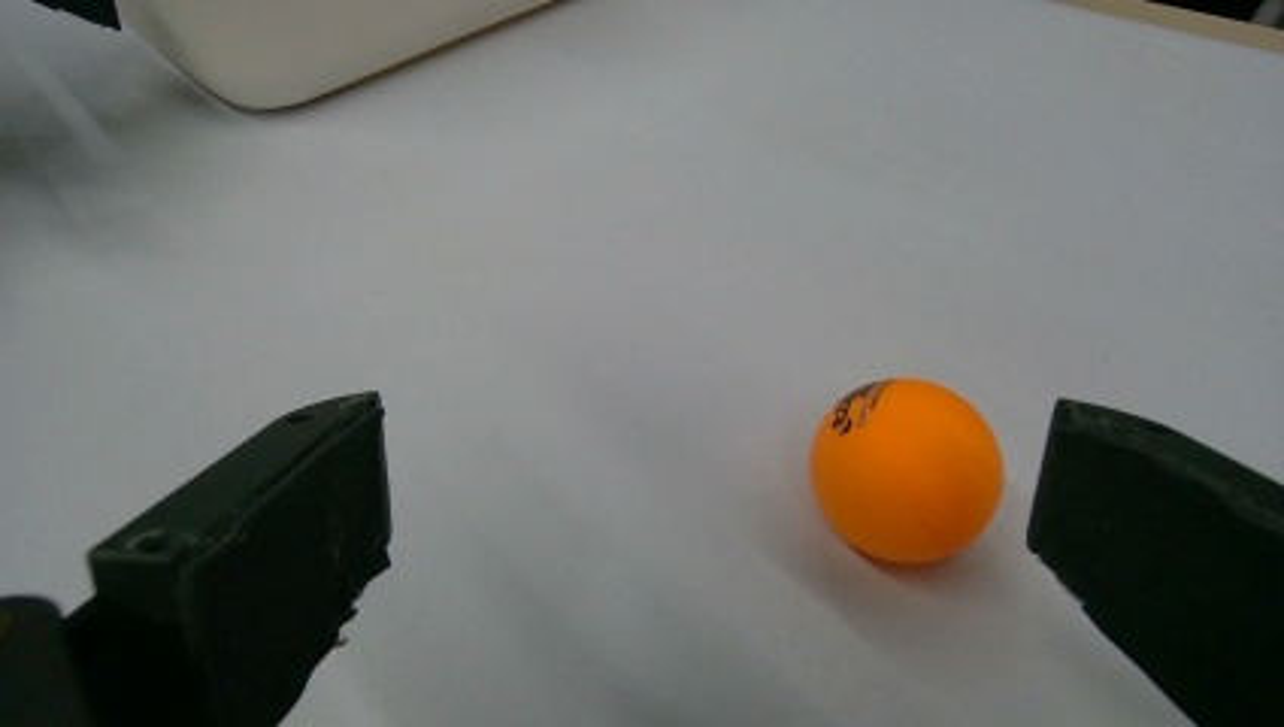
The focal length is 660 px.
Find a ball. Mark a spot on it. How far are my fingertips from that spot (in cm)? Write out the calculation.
Where the fingertips would meet: pixel (693, 401), depth: about 11.2 cm
Ball: pixel (906, 468), depth: about 13.1 cm
Forward = object depth - fingertip depth = 13.1 - 11.2 = 1.9 cm
Right of the fingertips: about 4.4 cm
Down from the fingertips: about 1.4 cm
Straight-line distance = sqrt(forward^2 + right^2 + down^2) = sqrt(1.9^2 + 4.4^2 + 1.4^2) = 5.0 cm
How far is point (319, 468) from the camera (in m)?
0.063
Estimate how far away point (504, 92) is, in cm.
30.8
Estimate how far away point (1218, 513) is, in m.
0.066
